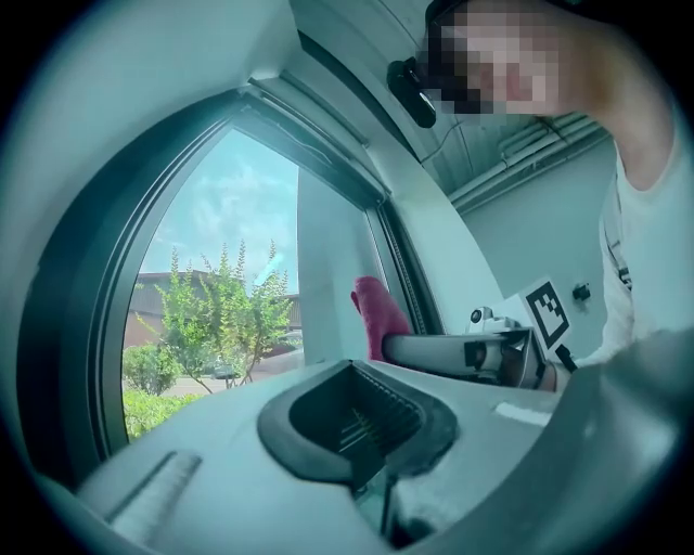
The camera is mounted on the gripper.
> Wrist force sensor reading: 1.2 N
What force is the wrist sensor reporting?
1.2 N
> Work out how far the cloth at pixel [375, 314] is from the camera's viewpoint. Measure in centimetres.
14.0 cm.
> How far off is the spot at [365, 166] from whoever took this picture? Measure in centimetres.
62.3 cm.
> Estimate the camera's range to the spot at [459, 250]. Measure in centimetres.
52.9 cm.
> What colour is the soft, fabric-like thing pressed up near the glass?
It is a deep pink or magenta colour.
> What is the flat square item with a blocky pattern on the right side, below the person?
It is a printed square marker with a black-and-white pattern, like the tags used for camera tracking.
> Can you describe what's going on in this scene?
The camera looks through a wide fisheye lens at a large dark-framed window, with plants, a building and a cloudy sky outside. A person in a sleeveless top, whose face is pixelated, is on the right, and a gripper-like device holds some soft material close to the glass.
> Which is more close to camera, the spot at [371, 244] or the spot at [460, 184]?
The spot at [371, 244].
